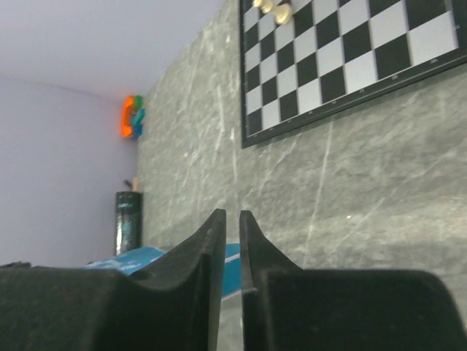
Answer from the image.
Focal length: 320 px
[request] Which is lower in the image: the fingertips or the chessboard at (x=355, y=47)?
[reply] The fingertips.
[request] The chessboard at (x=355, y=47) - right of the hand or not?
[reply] Yes.
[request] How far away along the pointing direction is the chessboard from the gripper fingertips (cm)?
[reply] 24.3 cm.
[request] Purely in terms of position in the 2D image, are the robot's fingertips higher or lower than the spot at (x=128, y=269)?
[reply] Higher.
